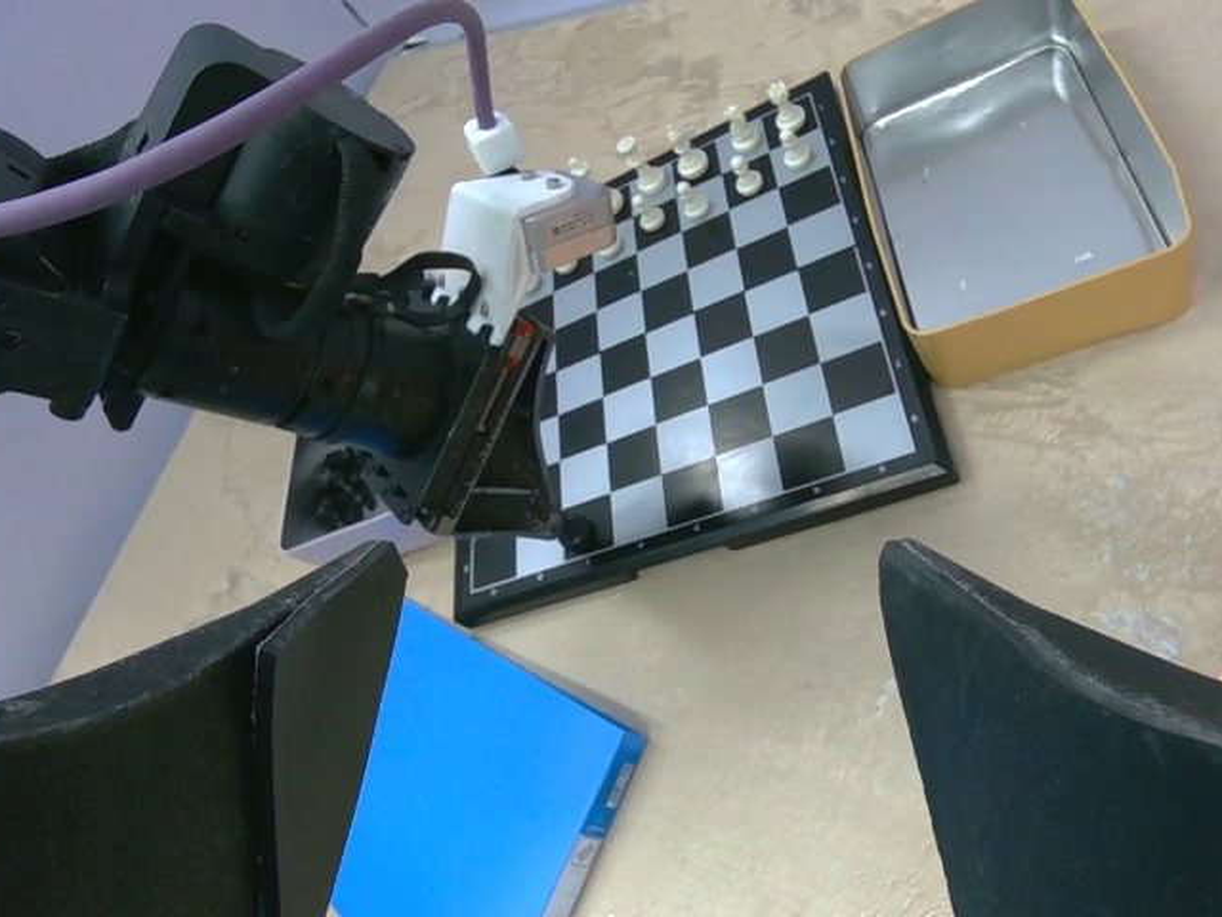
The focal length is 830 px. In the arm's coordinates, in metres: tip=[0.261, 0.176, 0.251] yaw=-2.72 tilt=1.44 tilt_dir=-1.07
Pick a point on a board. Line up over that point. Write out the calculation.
Board: at (741, 425)
Going straight down, the gripper lands at: (948, 770)
Gap right in the image ~ -0.069 m
Gap up in the image ~ 0.172 m
Image right, in the arm's axes = (cos(yaw), sin(yaw)) = (cos(-2.72), sin(-2.72)) = (-0.912, -0.409)
Image up, in the arm's axes = (-sin(yaw), cos(yaw)) = (0.409, -0.912)
Move = gap right * image right + gap up * image up = -0.069 * (-0.912, -0.409) + 0.172 * (0.409, -0.912) = (0.133, -0.129) m
New position = tip + move = (0.261, 0.176) + (0.133, -0.129) = (0.394, 0.047) m
Length of the move = sqrt(0.133**2 + (-0.129)**2) = 0.185 m
Lined up before the move (within 0.02 m)? 0.185 >= 0.02, so no
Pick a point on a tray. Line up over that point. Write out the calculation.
Tray: at (1022, 191)
Going straight down, the gripper lands at: (948, 770)
Gap right in the image ~ 0.088 m
Gap up in the image ~ 0.269 m
Image right, in the arm's axes = (cos(yaw), sin(yaw)) = (cos(-2.72), sin(-2.72)) = (-0.912, -0.409)
Image up, in the arm's axes = (-sin(yaw), cos(yaw)) = (0.409, -0.912)
Move = gap right * image right + gap up * image up = 0.088 * (-0.912, -0.409) + 0.269 * (0.409, -0.912) = (0.030, -0.281) m
New position = tip + move = (0.261, 0.176) + (0.030, -0.281) = (0.291, -0.105) m
Length of the move = sqrt(0.030**2 + (-0.281)**2) = 0.283 m
Lined up before the move (within 0.02 m)? 0.283 >= 0.02, so no
